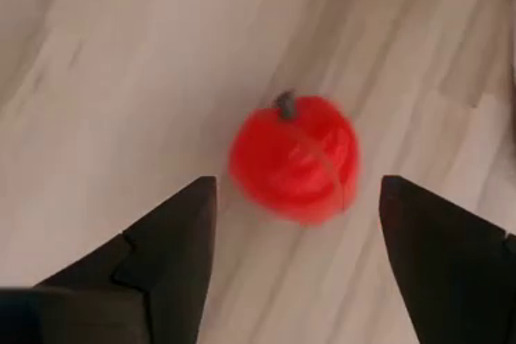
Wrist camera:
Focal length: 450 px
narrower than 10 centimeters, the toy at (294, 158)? yep
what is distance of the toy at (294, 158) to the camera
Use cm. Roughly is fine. about 19 centimeters
